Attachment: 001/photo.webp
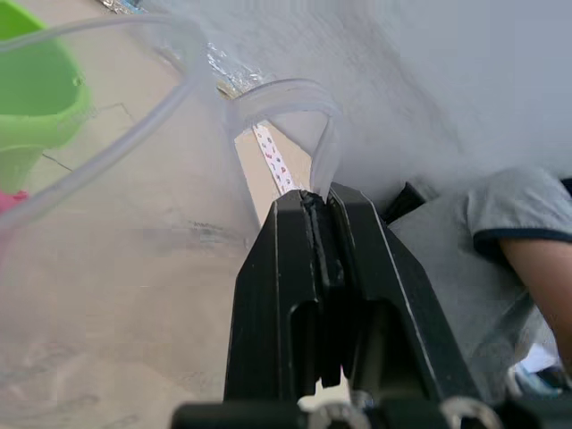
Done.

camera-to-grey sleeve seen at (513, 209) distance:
55 centimetres.
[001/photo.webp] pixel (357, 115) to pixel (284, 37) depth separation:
11 centimetres.
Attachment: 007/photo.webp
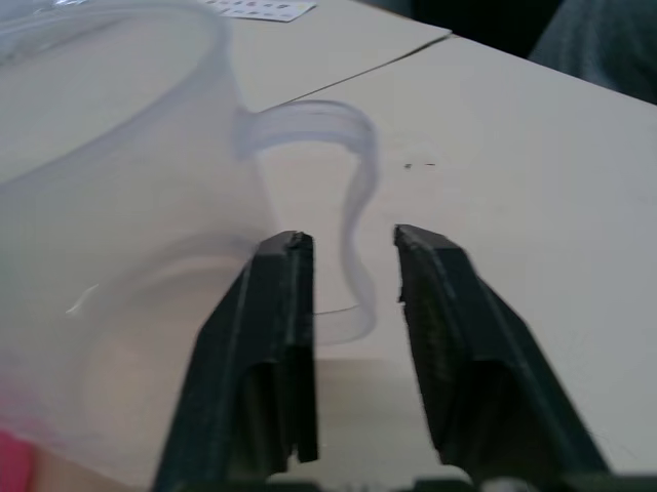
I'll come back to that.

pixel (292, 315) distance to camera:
6 centimetres.
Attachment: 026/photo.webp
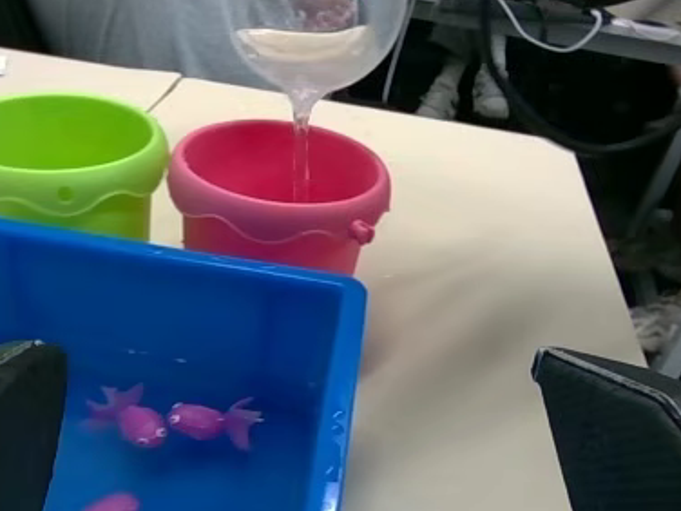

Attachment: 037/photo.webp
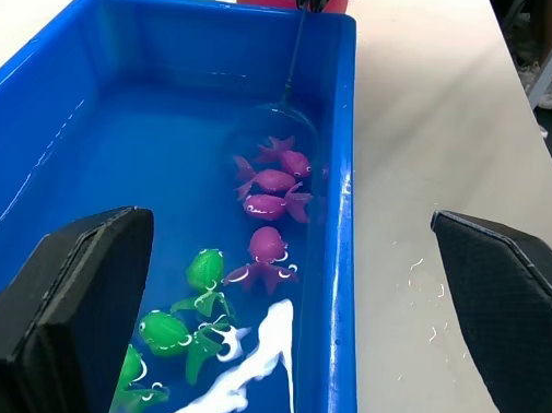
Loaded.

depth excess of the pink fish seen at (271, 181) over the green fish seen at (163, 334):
7 centimetres.
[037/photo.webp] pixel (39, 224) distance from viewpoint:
24 centimetres.
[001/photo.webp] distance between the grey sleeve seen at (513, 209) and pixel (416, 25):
34 centimetres.
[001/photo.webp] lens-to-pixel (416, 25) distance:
58 centimetres.
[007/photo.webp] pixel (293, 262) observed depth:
7 centimetres.
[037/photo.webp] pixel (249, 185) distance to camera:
25 centimetres.
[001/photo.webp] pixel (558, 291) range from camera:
45 centimetres.
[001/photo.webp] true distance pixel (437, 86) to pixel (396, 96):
8 centimetres.
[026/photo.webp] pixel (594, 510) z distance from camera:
8 centimetres.
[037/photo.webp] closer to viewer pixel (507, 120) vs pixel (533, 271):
Pixel (533, 271).
